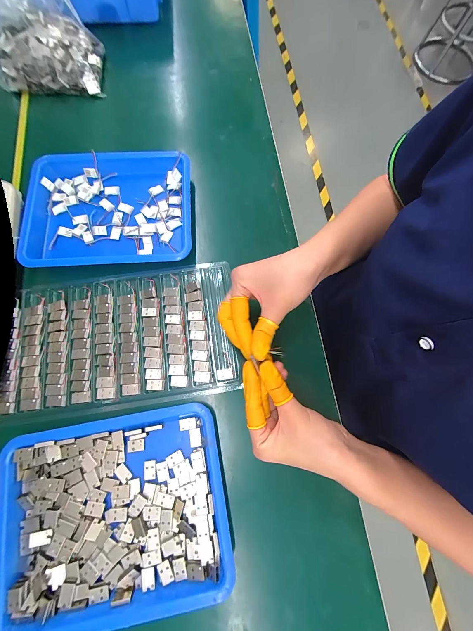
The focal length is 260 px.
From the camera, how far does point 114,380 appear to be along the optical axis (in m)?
0.300

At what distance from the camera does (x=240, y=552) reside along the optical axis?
26.6 centimetres

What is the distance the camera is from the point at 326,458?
222 mm

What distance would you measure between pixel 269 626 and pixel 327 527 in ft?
0.338

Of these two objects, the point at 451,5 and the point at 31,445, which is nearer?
the point at 31,445

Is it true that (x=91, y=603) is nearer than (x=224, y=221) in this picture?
Yes

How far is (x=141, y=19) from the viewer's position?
1.548ft

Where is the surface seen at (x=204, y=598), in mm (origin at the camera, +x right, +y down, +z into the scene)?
(-29, 256, 233)

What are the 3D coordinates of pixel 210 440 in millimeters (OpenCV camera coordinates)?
(-28, 133, 272)

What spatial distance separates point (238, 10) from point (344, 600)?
0.949m

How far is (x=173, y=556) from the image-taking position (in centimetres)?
25.2

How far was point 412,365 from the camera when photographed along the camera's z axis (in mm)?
203

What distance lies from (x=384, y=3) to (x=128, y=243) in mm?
2705

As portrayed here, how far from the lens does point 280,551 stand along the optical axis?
26.6cm

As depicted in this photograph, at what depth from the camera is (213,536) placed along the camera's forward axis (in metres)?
0.251

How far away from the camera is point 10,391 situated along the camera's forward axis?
0.294 meters

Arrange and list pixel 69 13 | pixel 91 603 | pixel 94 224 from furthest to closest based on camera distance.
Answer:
pixel 69 13, pixel 94 224, pixel 91 603

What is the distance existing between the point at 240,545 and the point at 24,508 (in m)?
0.222

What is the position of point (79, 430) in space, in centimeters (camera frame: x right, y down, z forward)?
(-16.4, 12.0, 26.8)

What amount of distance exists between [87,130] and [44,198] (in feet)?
0.782

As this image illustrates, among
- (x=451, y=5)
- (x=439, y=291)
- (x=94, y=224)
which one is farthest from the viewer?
(x=451, y=5)

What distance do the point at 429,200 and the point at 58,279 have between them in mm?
417

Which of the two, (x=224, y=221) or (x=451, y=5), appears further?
(x=451, y=5)
